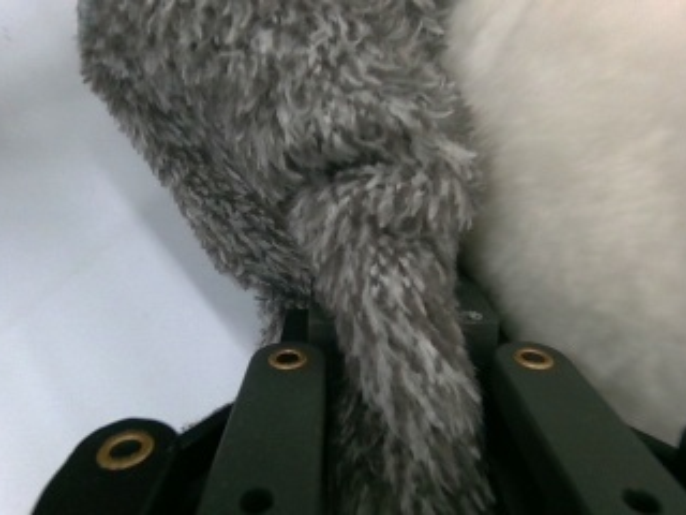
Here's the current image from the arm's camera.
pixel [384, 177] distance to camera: 7.6 centimetres.
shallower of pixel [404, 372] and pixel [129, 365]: Pixel [404, 372].
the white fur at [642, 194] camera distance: 9.2 centimetres.
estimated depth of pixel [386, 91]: 7.6 centimetres.
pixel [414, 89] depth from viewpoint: 7.8 centimetres.
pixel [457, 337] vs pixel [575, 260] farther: Pixel [575, 260].
